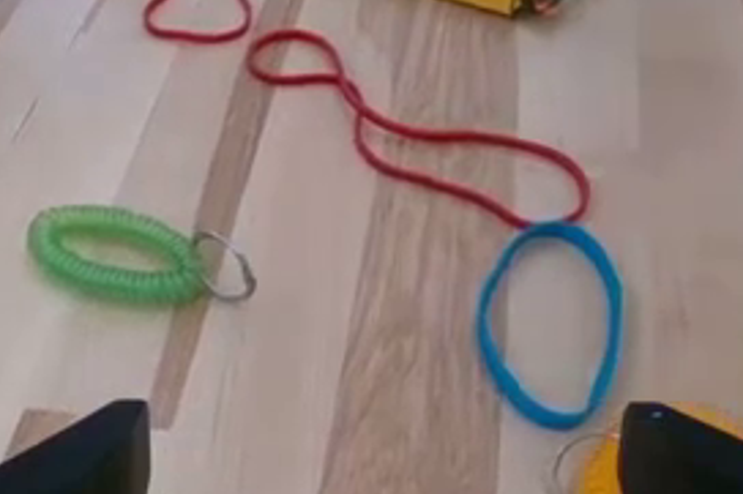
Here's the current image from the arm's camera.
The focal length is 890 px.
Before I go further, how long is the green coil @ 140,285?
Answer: 0.059 m
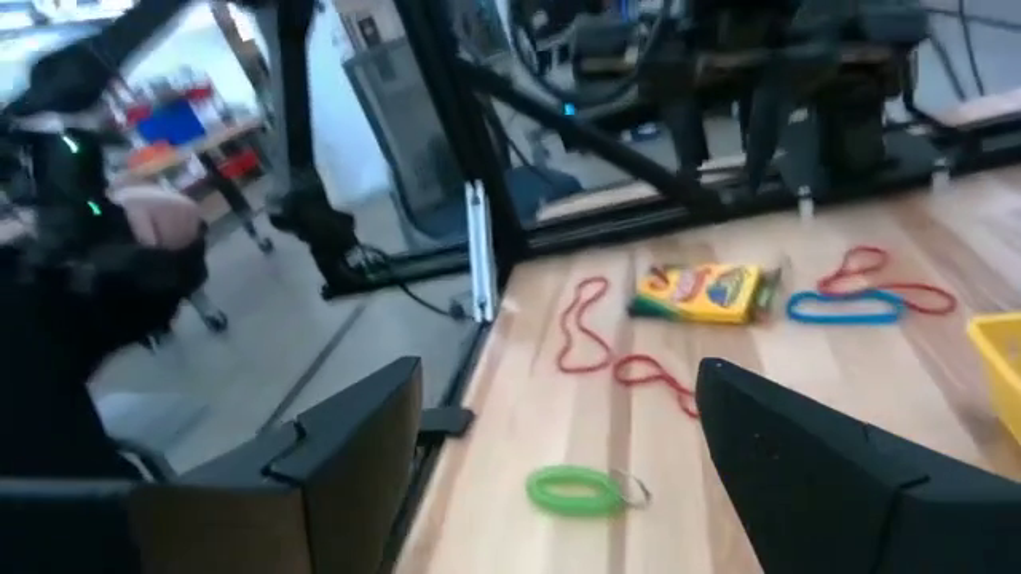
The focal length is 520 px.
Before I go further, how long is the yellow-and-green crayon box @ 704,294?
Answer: 0.101 m
